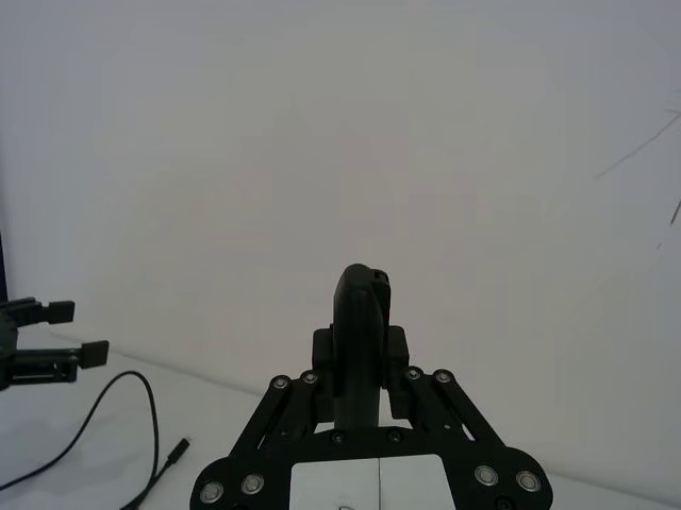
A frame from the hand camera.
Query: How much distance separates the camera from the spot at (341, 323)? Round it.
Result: 6 in
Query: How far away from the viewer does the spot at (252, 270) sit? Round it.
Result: 24 in
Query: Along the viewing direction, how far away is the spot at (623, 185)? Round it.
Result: 17 in
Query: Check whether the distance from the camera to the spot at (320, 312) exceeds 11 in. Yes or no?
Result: yes
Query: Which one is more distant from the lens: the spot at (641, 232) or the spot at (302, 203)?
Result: the spot at (302, 203)
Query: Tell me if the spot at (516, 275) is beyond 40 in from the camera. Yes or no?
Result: no
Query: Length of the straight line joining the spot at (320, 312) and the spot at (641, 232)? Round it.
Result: 16 in
